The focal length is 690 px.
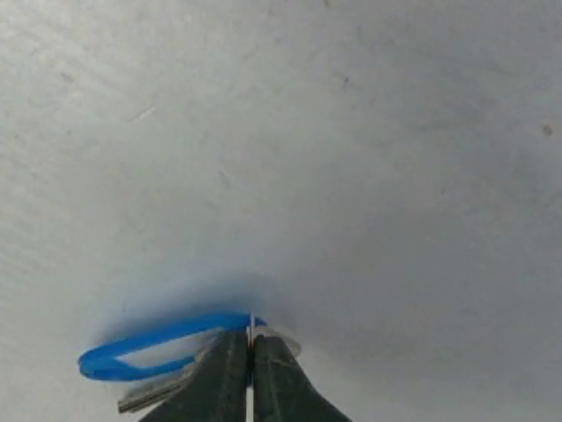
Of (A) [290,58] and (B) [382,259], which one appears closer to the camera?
(A) [290,58]

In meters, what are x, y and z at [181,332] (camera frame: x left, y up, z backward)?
(0.024, -0.030, -0.165)

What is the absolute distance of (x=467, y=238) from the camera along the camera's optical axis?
0.157 metres

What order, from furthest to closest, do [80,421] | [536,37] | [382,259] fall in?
[80,421] > [382,259] > [536,37]

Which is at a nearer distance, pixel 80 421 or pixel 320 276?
pixel 320 276

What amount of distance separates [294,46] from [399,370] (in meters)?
0.088

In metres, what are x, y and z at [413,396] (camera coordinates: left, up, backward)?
(-0.035, -0.049, -0.179)

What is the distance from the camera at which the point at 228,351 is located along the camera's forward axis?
12.7 centimetres

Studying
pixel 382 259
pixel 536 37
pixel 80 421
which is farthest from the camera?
pixel 80 421

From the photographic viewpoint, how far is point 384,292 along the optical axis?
0.164 m

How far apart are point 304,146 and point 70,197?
2.09 inches

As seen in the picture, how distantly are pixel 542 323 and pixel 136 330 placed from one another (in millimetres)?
101

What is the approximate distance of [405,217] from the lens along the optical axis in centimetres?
15.4

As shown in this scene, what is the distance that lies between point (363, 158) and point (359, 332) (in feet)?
0.153

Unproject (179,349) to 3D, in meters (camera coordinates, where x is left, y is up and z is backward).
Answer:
(0.026, -0.035, -0.170)

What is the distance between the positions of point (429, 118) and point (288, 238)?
0.040m

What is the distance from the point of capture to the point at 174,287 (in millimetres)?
163

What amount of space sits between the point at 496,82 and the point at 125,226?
0.085m

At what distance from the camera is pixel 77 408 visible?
0.595 ft

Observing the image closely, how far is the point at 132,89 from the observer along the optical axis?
0.459 feet

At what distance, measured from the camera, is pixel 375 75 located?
0.456 ft

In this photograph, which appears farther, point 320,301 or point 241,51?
point 320,301

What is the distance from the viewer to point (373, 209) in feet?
0.502
